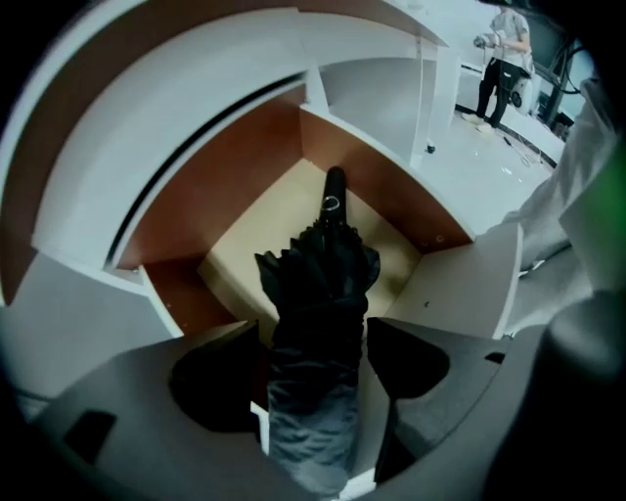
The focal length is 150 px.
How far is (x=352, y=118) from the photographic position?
1.814 ft

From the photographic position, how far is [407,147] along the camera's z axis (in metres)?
0.536

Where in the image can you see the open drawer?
(250,235)
